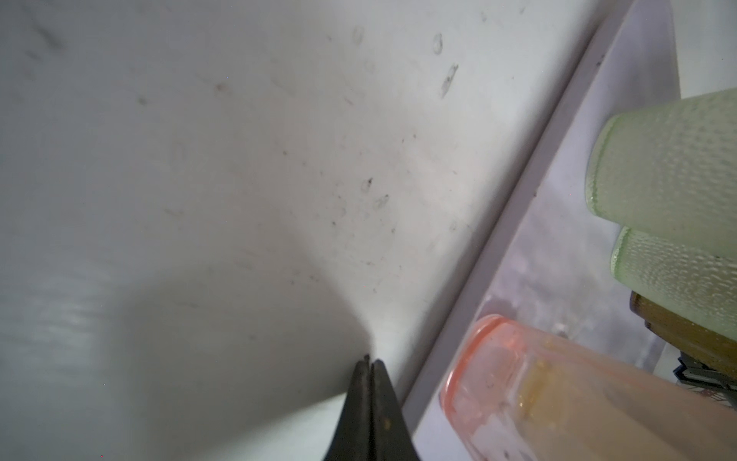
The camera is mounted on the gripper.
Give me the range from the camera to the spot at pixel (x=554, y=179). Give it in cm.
approx. 12.7 cm
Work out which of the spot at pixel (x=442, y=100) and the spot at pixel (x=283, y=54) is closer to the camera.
the spot at pixel (x=283, y=54)
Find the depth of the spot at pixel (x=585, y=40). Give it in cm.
approx. 11.7 cm
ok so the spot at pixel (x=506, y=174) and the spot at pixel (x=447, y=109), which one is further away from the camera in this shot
the spot at pixel (x=506, y=174)
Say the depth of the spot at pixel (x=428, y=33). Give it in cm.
approx. 7.9 cm
